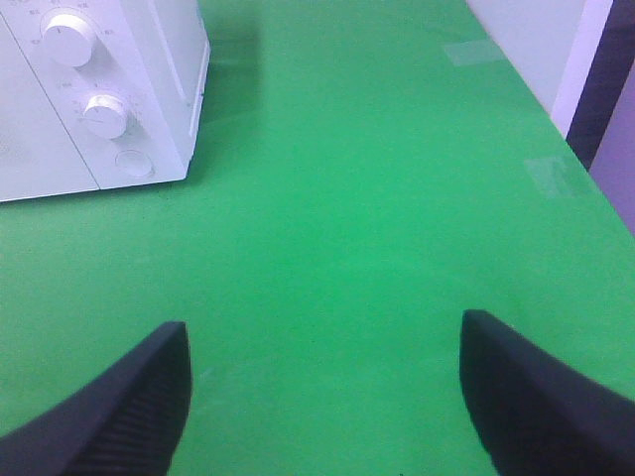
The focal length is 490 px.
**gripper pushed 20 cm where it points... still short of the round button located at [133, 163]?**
yes

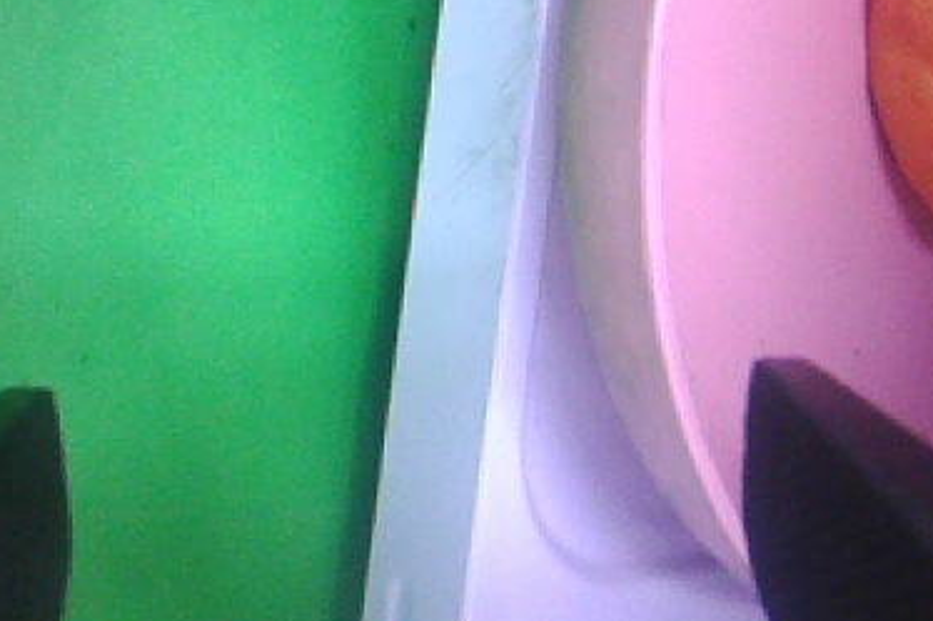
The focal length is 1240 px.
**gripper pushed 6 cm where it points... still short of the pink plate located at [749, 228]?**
yes

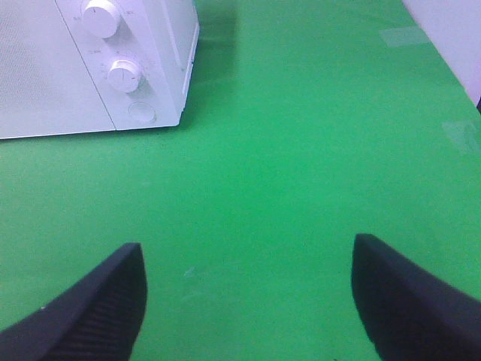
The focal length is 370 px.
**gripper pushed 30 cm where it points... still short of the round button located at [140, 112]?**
yes

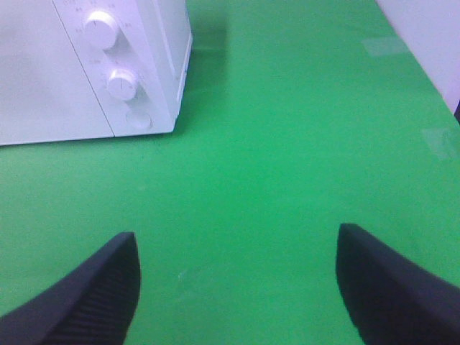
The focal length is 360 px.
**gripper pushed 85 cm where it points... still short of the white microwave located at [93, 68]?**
no

